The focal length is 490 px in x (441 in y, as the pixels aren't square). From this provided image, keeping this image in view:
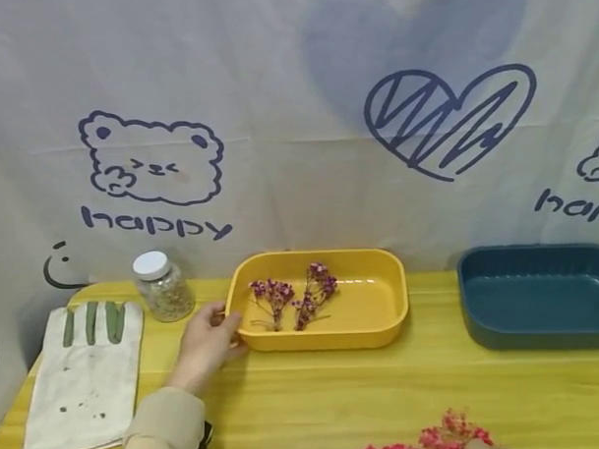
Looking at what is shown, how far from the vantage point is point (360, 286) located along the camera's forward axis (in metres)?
0.76

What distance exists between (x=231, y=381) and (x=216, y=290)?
0.19 m

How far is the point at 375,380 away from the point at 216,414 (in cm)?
20.6

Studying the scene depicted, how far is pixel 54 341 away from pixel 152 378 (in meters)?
0.17

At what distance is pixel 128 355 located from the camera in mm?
706

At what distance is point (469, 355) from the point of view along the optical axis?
0.64 meters

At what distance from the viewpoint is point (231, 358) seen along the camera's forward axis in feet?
2.23

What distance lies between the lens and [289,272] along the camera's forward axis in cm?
80.8

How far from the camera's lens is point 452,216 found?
67.3 centimetres

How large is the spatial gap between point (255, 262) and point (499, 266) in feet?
1.27

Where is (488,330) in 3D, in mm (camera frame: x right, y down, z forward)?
(250, 155, 630)

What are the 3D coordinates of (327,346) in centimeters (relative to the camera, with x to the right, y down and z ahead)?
(3.9, 18.6, 67.3)

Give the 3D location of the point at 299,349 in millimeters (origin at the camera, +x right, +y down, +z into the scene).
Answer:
(1, 190, 676)

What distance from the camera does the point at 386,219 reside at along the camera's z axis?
68.1 cm

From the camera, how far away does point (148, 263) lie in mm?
696

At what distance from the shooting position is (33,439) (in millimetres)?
627

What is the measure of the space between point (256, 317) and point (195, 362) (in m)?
0.18
